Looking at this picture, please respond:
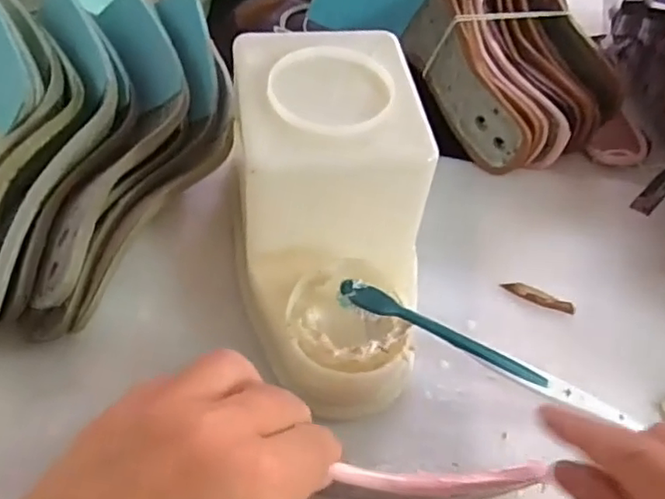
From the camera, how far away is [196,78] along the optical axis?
1.315ft

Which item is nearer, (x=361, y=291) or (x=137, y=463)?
(x=137, y=463)

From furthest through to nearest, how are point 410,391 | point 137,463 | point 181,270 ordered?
1. point 181,270
2. point 410,391
3. point 137,463

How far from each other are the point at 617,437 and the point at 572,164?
291mm

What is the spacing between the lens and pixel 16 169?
1.163ft

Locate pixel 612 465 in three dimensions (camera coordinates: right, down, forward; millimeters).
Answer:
(106, 82, 235)

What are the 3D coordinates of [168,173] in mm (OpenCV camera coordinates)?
(-103, -48, 389)

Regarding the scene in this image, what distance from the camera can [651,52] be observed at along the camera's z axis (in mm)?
509

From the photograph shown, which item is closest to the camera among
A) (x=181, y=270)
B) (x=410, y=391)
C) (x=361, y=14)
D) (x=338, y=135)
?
(x=338, y=135)

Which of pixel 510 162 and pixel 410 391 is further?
pixel 510 162

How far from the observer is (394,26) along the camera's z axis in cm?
49.8

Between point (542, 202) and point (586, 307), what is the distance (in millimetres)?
85

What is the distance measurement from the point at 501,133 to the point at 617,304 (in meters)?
0.143

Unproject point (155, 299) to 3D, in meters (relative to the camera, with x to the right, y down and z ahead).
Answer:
(-0.108, 0.031, 0.381)

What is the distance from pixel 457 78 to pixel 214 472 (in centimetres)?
35.5

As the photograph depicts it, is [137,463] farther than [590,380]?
No

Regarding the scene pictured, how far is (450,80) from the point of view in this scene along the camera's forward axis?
0.467m

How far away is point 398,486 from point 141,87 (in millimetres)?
292

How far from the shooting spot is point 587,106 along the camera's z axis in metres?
0.450

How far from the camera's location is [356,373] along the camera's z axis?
0.319m

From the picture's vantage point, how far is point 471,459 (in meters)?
0.334

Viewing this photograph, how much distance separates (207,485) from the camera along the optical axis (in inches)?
7.56

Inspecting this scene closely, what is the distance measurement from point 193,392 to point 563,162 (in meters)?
0.366
